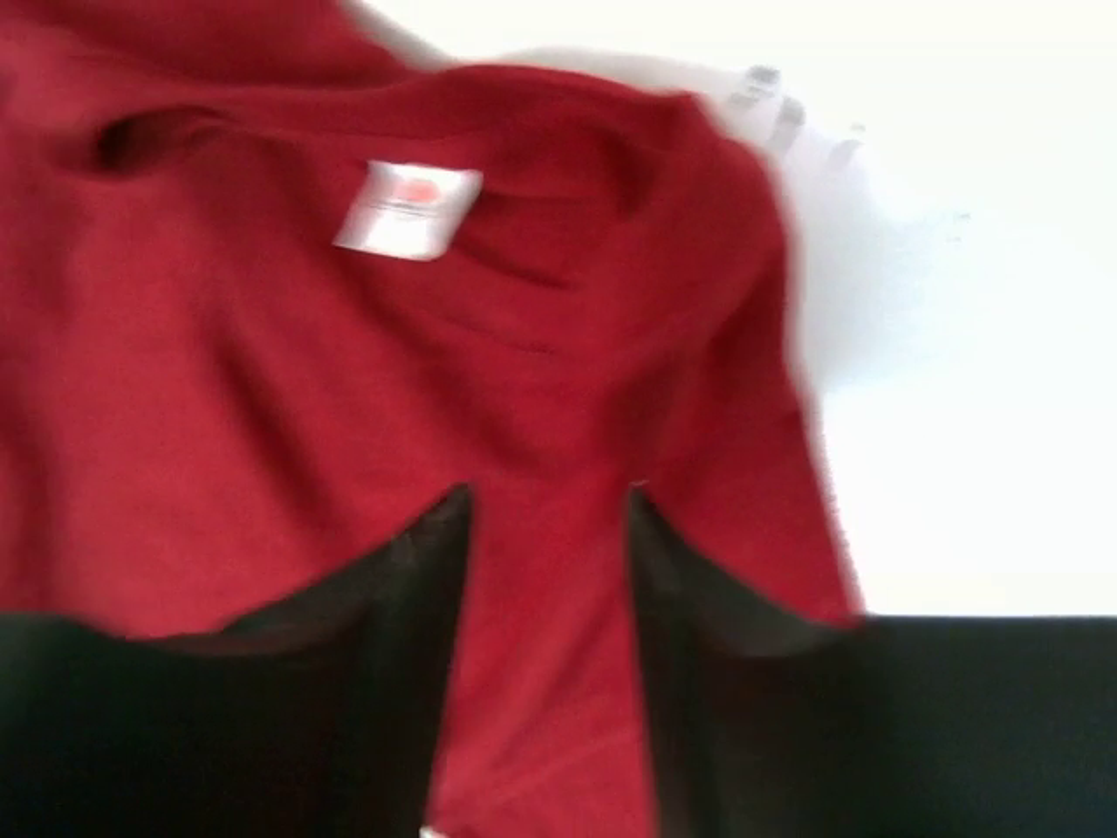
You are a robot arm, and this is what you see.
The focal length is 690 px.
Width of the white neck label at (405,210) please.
2.5 centimetres.
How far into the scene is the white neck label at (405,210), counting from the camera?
18.9 centimetres.
